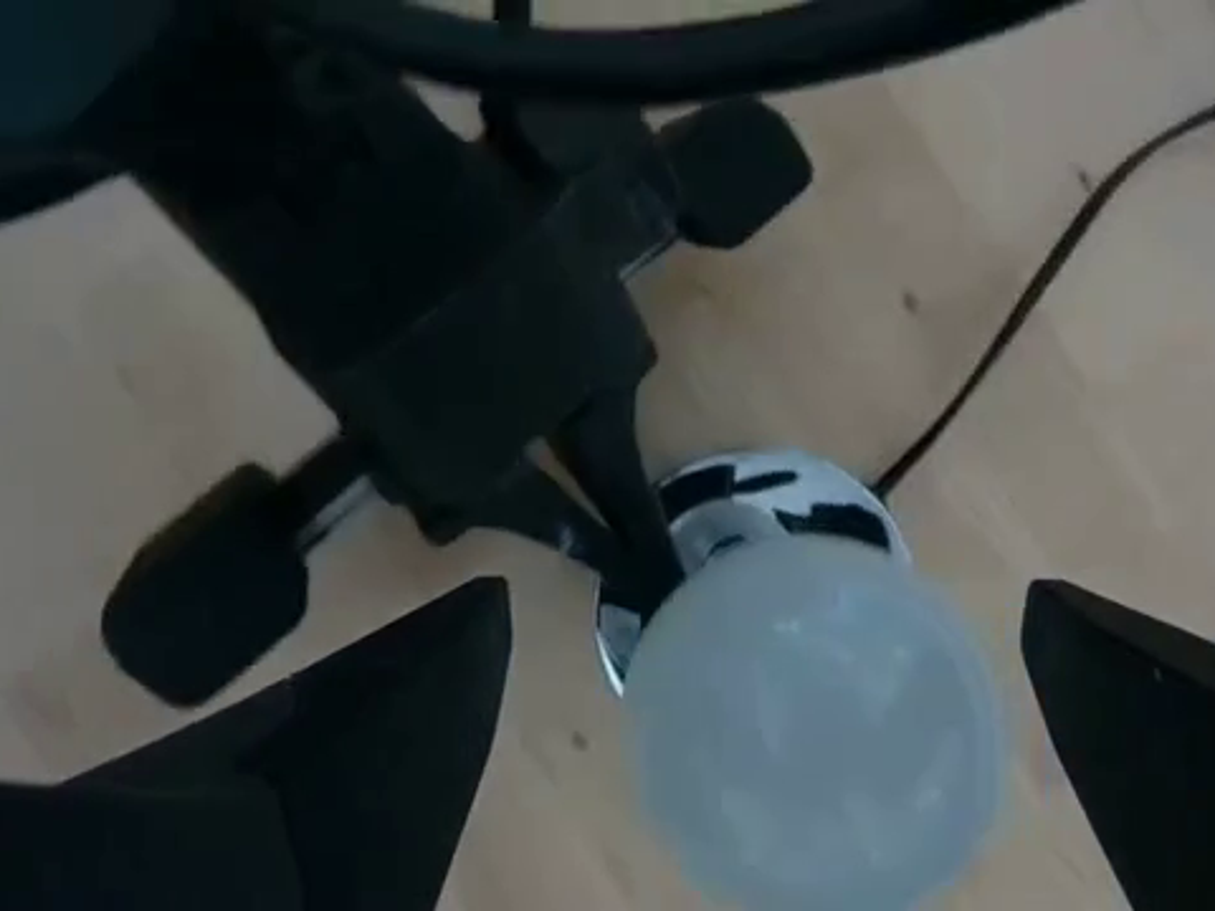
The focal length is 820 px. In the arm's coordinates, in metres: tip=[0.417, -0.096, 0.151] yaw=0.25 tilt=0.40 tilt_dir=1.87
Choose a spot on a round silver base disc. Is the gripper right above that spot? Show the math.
Round silver base disc: pixel (740, 497)
Spot straight below the gripper: (731, 541)
Error right in the picture ≈ 0.002 m
Error up in the picture ≈ 0.014 m
Picture right, in the arm's axes = (cos(yaw), sin(yaw)) = (cos(0.25), sin(0.25)) = (0.969, 0.247)
Picture up, in the arm's axes = (-sin(yaw), cos(yaw)) = (-0.247, 0.969)
Move = error right × picture right + error up × picture up = 0.002 × (0.969, 0.247) + 0.014 × (-0.247, 0.969) = (-0.002, 0.014) m
Target = tip + move = (0.417, -0.096) + (-0.002, 0.014) = (0.415, -0.082) m
Distance to move = √((-0.002)² + 0.014²) = 0.014 m
Lined up (within 0.02 m)? 0.014 < 0.02, so yes
